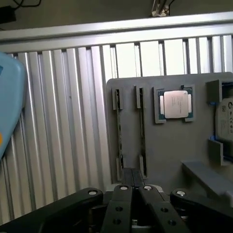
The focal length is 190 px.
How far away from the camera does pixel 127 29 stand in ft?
1.03

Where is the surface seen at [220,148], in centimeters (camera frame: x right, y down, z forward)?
(15.2, 4.6, 27.7)

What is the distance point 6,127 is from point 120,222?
26.7 cm

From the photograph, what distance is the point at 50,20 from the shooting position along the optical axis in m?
1.15

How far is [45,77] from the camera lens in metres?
0.32

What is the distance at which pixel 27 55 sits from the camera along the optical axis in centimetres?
31.5

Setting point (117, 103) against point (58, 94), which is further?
point (58, 94)

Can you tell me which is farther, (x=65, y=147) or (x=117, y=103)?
(x=65, y=147)

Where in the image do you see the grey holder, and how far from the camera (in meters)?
[174, 160], 0.316 meters

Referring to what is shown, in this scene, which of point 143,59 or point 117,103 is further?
point 143,59

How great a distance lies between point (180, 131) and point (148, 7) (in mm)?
1065

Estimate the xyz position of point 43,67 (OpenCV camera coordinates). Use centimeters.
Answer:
(-12.4, -8.3, 32.0)

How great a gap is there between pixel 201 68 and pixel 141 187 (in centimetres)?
26.8

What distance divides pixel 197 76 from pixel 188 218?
0.855 ft

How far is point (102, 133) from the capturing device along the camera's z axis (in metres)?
0.32

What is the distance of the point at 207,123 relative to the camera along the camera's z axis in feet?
1.03

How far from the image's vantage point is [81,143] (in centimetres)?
32.2

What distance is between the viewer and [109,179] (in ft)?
1.06
